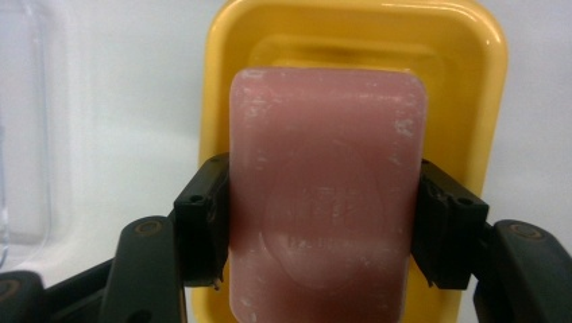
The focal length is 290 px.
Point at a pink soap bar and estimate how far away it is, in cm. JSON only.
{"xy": [328, 124], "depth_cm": 6.5}
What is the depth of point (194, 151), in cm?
13.7
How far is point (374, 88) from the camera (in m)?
0.065
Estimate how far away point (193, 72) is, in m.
0.132
